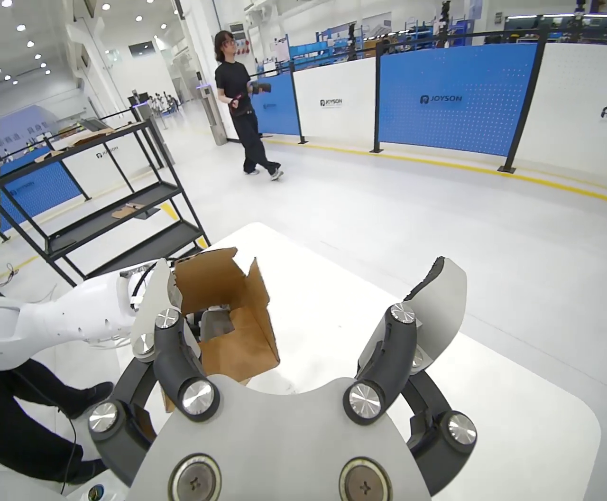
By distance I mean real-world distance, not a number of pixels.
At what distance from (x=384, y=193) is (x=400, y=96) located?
4.251 feet

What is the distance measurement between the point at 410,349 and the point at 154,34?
6.315 meters

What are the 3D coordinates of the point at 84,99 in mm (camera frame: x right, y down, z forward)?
(-4043, -2834, 4149)

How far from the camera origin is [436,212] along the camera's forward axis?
1752mm

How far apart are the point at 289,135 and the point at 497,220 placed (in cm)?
352.4

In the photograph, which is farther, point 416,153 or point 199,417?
point 416,153

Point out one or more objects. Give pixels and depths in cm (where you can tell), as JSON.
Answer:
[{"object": "carton", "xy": [238, 302]}, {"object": "black metal shelf rack", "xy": [99, 213], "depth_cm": 128.8}]

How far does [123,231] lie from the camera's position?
7.641 feet

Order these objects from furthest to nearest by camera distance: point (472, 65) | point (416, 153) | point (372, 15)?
point (372, 15) > point (416, 153) > point (472, 65)

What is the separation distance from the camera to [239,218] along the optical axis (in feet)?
7.304

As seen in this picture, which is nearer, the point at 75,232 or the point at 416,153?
the point at 75,232

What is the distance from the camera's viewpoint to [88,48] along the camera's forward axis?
3631mm

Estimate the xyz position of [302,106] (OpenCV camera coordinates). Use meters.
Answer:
(0.153, -2.150, 3.483)

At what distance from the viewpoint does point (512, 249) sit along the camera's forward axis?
1.335 metres

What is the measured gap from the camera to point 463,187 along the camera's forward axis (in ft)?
6.357

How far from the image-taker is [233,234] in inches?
34.82

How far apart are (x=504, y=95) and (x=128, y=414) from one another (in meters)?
2.920

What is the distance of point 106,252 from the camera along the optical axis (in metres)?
2.101
